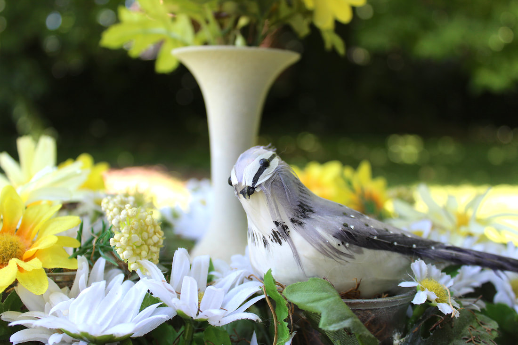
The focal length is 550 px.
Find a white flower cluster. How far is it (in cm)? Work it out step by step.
Location: (201, 294)
Opposite edges: (137, 272), (263, 298)
Size in the image = √((263 − 137)² + (298 − 272)²) = 129 px
True size ≈ 7.0 cm
Distance from the camera = focal length × true size ÷ size in the image = 550 × 7.0 ÷ 129 = 29.8 cm
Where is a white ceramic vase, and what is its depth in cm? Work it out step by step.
Location: (231, 126)
Opposite edges: (221, 258), (238, 47)
Size in the image = √((238 − 221)² + (258 − 47)²) = 212 px
True size ≈ 15.4 cm
Distance from the camera = focal length × true size ÷ size in the image = 550 × 15.4 ÷ 212 = 40.0 cm
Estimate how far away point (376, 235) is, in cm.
31.7
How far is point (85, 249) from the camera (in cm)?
33.1
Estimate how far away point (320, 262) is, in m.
0.306
